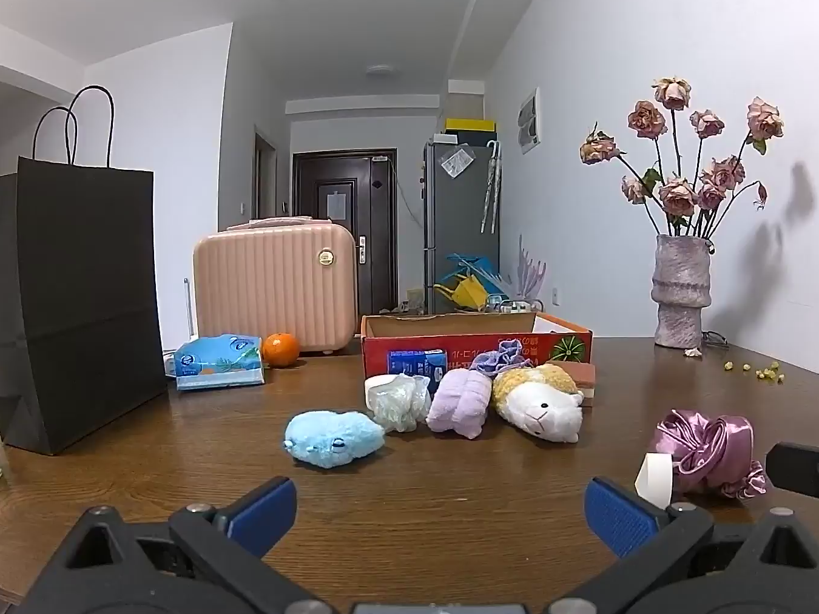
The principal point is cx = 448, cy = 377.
Give me the signed offset of the fluffy blue pompom from the camera along each of the axes x right, y up, z backward, in cm.
Answer:
[-9.5, -6.0, -36.8]
